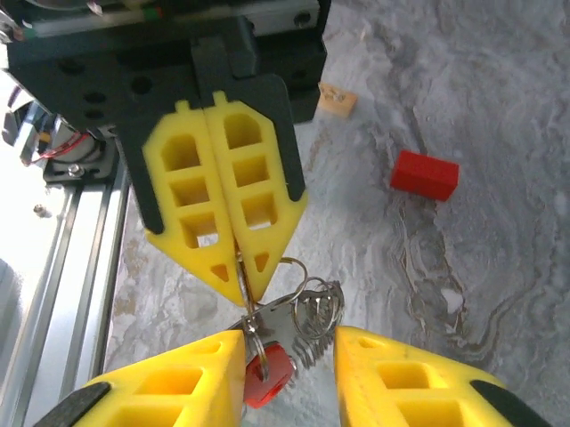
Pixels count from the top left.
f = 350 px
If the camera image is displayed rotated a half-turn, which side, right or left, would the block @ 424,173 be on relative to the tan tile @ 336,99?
left
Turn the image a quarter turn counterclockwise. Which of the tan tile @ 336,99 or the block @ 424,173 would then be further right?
the block
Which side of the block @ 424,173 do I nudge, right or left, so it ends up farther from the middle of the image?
left
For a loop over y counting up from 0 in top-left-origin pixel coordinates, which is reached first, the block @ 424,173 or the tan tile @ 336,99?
the tan tile
